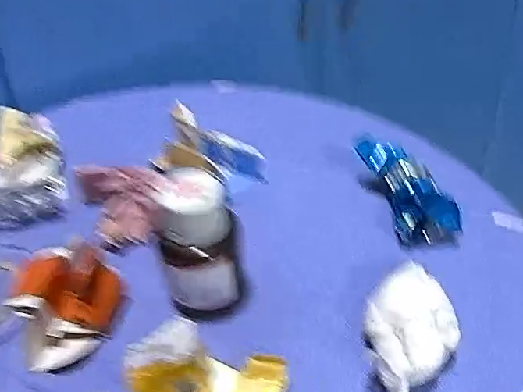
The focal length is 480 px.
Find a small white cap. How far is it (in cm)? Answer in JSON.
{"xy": [192, 216], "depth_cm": 20.8}
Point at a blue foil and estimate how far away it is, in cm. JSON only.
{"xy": [426, 216], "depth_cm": 28.3}
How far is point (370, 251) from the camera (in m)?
0.287
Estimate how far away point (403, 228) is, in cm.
28.8
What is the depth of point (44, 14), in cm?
37.3
